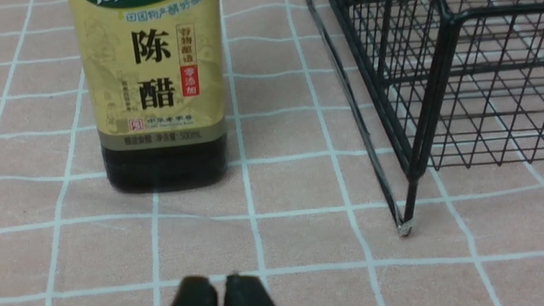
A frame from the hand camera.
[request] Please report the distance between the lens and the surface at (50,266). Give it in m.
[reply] About 0.286 m
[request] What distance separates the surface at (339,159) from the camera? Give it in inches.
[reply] About 13.6 in
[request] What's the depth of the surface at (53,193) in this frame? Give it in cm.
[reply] About 32.3 cm
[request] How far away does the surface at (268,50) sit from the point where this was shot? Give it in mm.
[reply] About 431 mm
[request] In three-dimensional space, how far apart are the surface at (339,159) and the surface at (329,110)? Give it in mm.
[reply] About 43 mm
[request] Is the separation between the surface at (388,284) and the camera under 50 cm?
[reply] Yes
